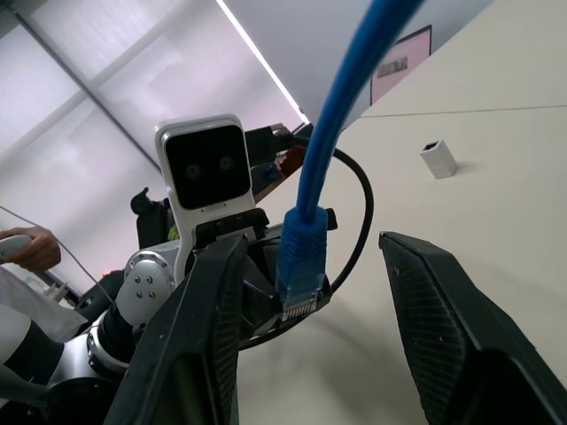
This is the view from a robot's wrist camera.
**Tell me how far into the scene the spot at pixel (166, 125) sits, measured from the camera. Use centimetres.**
Maybe 17.8 cm.

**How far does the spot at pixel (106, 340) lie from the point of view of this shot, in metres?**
It's 0.291 m away.

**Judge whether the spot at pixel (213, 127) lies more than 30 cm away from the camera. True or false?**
false

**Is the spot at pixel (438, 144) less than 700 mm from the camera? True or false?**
true

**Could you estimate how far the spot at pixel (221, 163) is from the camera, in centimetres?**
It's about 18.7 cm away.

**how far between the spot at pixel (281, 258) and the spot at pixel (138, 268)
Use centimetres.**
About 18.9 cm apart.

